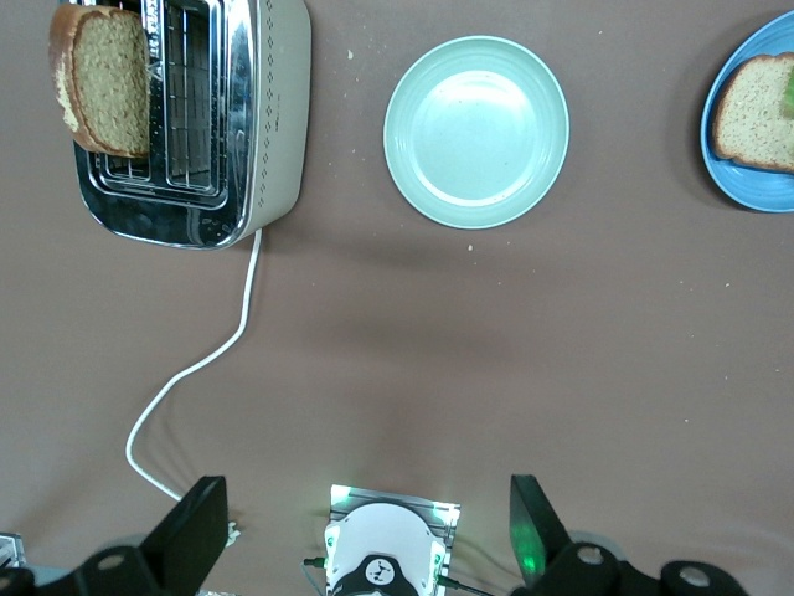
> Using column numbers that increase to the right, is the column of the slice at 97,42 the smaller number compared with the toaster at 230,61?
yes
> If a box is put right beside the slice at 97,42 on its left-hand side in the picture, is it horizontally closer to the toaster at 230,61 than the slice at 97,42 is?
no
